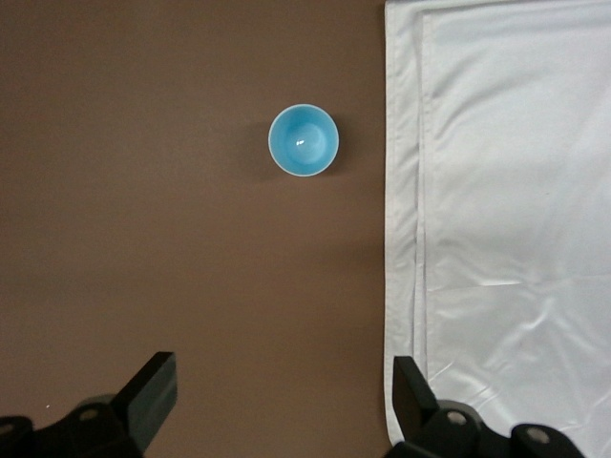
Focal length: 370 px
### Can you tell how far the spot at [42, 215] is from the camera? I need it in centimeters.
About 51 centimeters from the camera.

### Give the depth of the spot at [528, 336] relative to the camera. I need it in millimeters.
I'd estimate 519 millimeters.

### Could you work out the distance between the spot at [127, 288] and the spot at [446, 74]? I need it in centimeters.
Around 52 centimeters.

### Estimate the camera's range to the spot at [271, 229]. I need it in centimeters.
Its depth is about 50 centimeters.

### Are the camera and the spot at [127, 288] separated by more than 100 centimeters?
no

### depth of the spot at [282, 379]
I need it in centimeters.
I'd say 55 centimeters.

